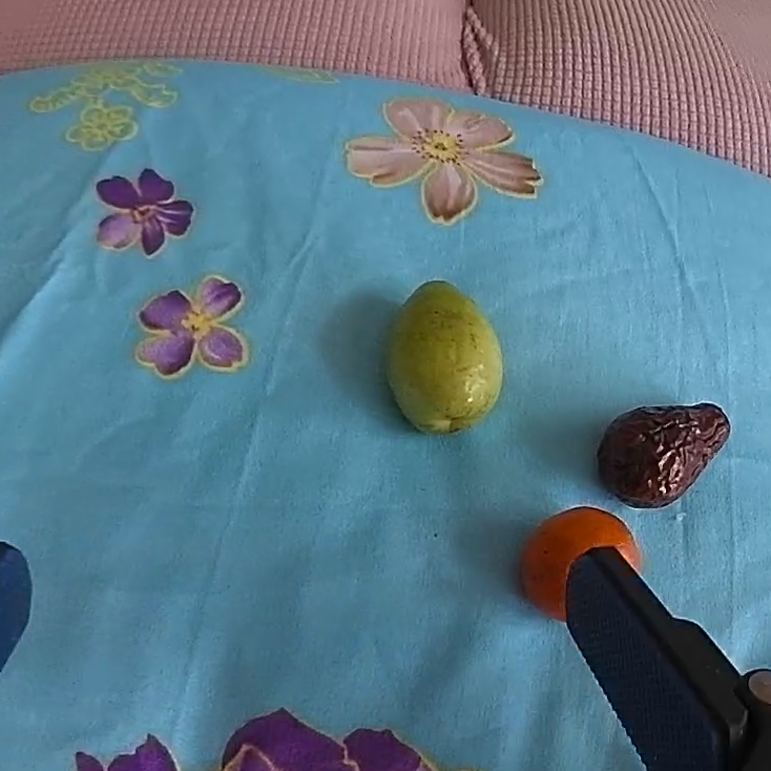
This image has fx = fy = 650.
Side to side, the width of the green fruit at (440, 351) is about 39mm.
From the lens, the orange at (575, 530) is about 172mm away.
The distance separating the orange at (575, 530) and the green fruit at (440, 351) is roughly 69mm.
